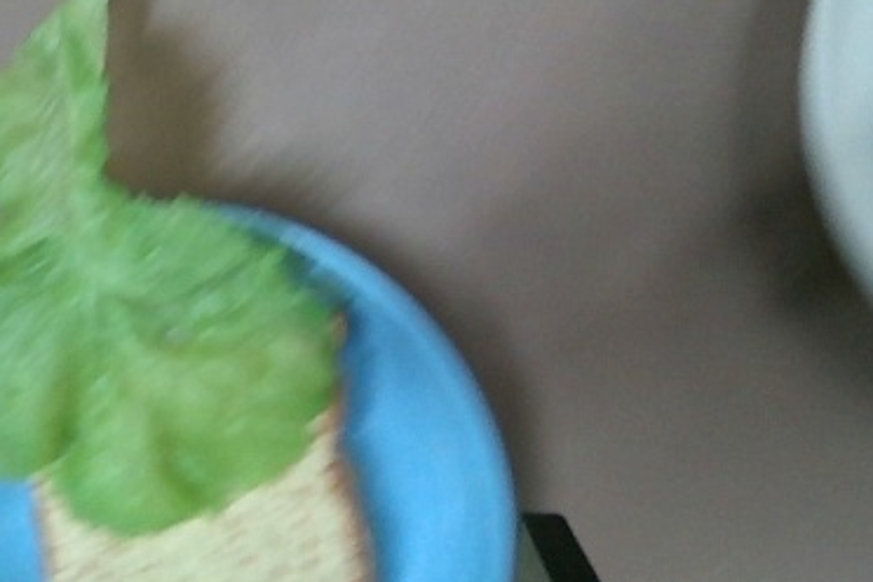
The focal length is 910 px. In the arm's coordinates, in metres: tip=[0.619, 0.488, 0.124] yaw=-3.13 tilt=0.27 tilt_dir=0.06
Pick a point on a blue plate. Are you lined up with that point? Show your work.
Blue plate: pixel (421, 435)
Spot straight below the gripper: (378, 356)
Gap right in the picture ~ 0.013 m
Gap up in the picture ~ -0.024 m
Picture right, in the arm's axes = (cos(yaw), sin(yaw)) = (cos(-3.13), sin(-3.13)) = (-1.000, -0.012)
Picture up, in the arm's axes = (-sin(yaw), cos(yaw)) = (0.012, -1.000)
Move = gap right * picture right + gap up * picture up = 0.013 * (-1.000, -0.012) + (-0.024) * (0.012, -1.000) = (-0.013, 0.024) m
Goal = tip + move = (0.619, 0.488) + (-0.013, 0.024) = (0.606, 0.512) m
Distance to move = sqrt((-0.013)**2 + 0.024**2) = 0.027 m
Lined up (within 0.02 m)? 0.027 >= 0.02, so no
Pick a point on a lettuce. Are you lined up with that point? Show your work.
Lettuce: pixel (134, 350)
Spot straight below the gripper: (378, 356)
Gap right in the picture ~ -0.068 m
Gap up in the picture ~ 0.005 m
Picture right, in the arm's axes = (cos(yaw), sin(yaw)) = (cos(-3.13), sin(-3.13)) = (-1.000, -0.012)
Picture up, in the arm's axes = (-sin(yaw), cos(yaw)) = (0.012, -1.000)
Move = gap right * picture right + gap up * picture up = -0.068 * (-1.000, -0.012) + 0.005 * (0.012, -1.000) = (0.068, -0.004) m
Goal = tip + move = (0.619, 0.488) + (0.068, -0.004) = (0.687, 0.484) m
Distance to move = sqrt(0.068**2 + (-0.004)**2) = 0.068 m
Lined up (within 0.02 m)? 0.068 >= 0.02, so no
